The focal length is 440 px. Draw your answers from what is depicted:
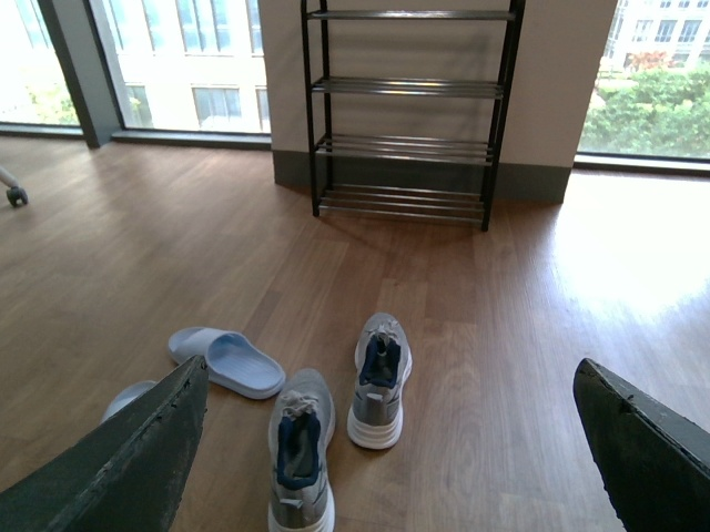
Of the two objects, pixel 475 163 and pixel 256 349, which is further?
pixel 475 163

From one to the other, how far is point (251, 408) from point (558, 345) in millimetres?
578

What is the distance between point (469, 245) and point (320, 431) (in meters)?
0.77

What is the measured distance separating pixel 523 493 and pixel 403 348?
0.26 meters

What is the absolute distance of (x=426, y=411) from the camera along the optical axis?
0.72m

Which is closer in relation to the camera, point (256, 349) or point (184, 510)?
point (184, 510)

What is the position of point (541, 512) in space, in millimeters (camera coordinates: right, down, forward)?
(248, 321, 580)

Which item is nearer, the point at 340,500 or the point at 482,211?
the point at 340,500

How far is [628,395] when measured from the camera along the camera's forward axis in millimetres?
84

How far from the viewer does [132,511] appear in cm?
7.2

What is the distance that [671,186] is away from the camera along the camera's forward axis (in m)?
1.51

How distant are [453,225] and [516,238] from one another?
17.7cm

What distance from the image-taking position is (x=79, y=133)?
1993mm

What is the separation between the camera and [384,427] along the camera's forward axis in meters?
0.64

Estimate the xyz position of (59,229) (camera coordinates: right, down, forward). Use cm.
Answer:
(-84.2, -11.7, 124.5)

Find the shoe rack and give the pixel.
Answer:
(405, 111)

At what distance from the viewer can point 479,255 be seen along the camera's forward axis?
1131mm

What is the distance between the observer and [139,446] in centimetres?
7.2
